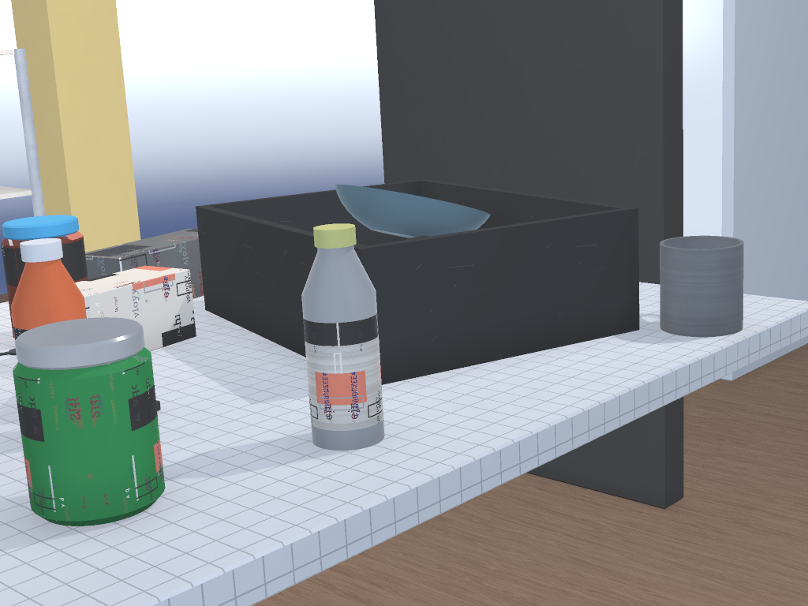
### Compared with the bottle at pixel (342,345), is the spot at pixel (784,305) farther from the camera? True or false?
true

### In this picture, how far from the camera is the bowl at pixel (407,212)? Answer in mm. A rough figure will do. Don't use digits.
one thousand one hundred eighty-seven millimetres

### the depth at the mug at pixel (701,286)? Answer in mm. A rough figure will do. Don't use digits.
one thousand seventy-nine millimetres

